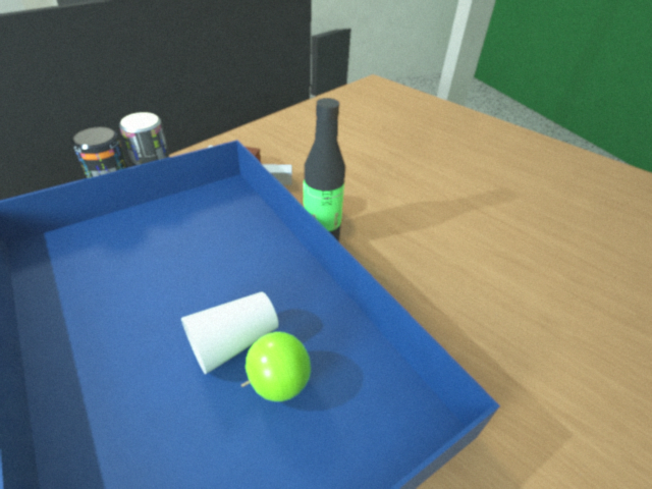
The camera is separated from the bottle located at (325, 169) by five hundred forty-three millimetres.
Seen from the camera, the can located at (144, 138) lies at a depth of six hundred sixty-nine millimetres.
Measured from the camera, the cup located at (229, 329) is four hundred fifty-one millimetres away.
